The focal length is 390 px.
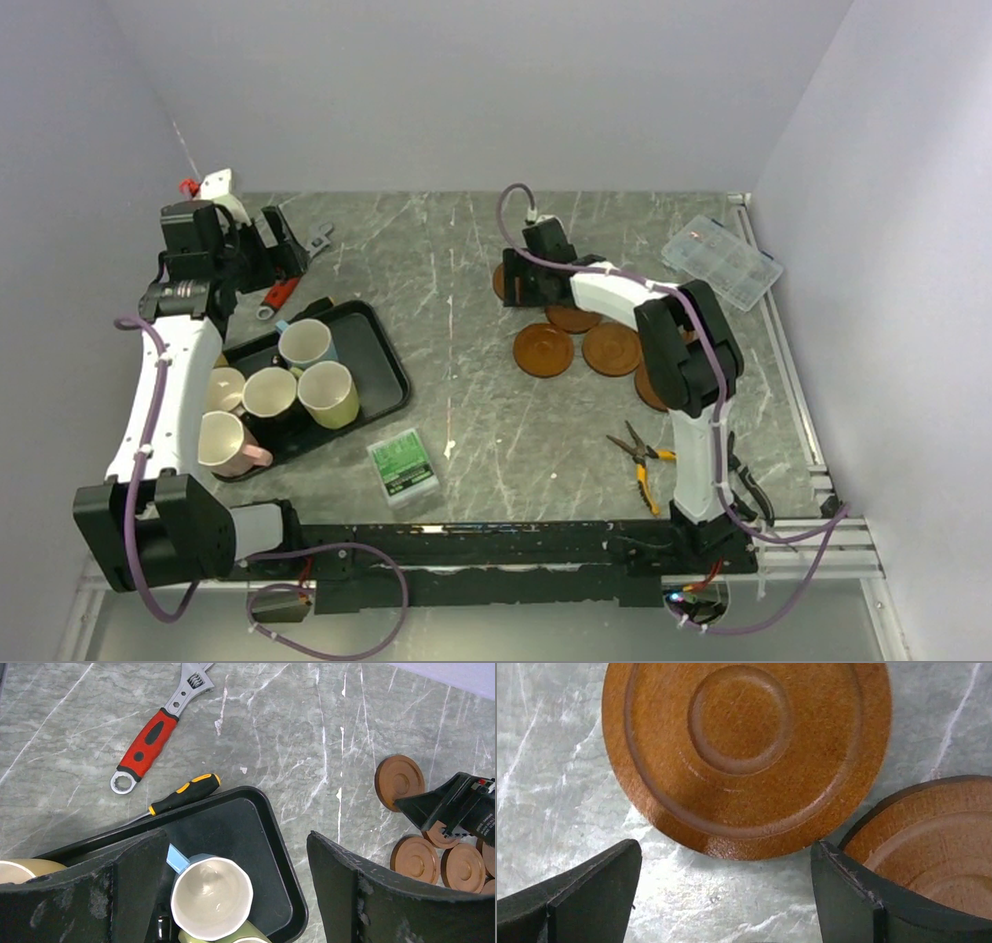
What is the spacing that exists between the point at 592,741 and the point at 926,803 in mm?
137

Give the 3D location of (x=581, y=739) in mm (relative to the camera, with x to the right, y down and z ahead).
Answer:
(-72, -28, 169)

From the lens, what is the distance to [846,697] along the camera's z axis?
13.6 centimetres

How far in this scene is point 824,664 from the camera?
0.444 ft

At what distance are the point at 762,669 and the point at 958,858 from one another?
99 mm

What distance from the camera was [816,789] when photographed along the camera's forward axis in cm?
14.6

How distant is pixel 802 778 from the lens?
0.480ft

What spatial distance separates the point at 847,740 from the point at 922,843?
4.7 cm

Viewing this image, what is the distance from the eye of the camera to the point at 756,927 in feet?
0.56

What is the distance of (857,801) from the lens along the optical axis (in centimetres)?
14.3

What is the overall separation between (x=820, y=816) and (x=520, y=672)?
0.469 ft

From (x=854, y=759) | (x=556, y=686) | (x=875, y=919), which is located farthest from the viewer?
(x=556, y=686)

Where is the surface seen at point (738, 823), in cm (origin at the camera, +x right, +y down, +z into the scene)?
(-0.3, 0.8, 15.5)

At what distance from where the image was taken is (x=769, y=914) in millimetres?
169

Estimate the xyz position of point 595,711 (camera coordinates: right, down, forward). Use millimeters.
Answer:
(-64, -39, 165)

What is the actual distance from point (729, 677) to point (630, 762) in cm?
5.2

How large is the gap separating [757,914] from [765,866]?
0.074 ft

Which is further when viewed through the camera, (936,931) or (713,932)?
(713,932)

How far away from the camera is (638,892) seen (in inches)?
7.03

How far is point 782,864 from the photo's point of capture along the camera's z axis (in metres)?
0.16

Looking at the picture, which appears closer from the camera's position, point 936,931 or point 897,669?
point 936,931

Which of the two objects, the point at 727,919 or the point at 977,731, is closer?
the point at 977,731

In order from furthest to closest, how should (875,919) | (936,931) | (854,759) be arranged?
1. (854,759)
2. (875,919)
3. (936,931)
